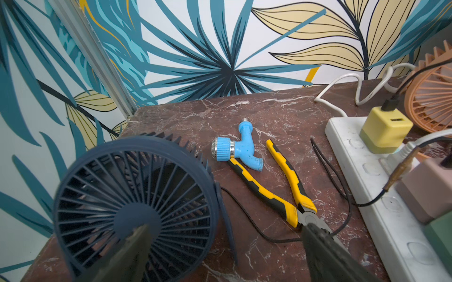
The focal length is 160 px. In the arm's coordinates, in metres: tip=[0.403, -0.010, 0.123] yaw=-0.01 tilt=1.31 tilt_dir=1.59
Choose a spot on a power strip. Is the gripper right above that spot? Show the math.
Power strip: pixel (396, 232)
Going straight down, the gripper lands at: (236, 273)
Gap right in the picture ~ 0.161 m
Gap up in the picture ~ 0.022 m
Picture right, in the arm's axes = (cos(yaw), sin(yaw)) = (cos(-0.01), sin(-0.01)) = (1.000, -0.010)
Picture up, in the arm's axes = (-sin(yaw), cos(yaw)) = (0.010, 1.000)
Move = gap right * picture right + gap up * picture up = 0.161 * (1.000, -0.010) + 0.022 * (0.010, 1.000) = (0.161, 0.020) m
Goal = tip + move = (0.403, -0.010) + (0.161, 0.020) = (0.564, 0.010) m
Length of the move = sqrt(0.161**2 + 0.020**2) = 0.162 m
Lined up (within 0.02 m)? 0.162 >= 0.02, so no
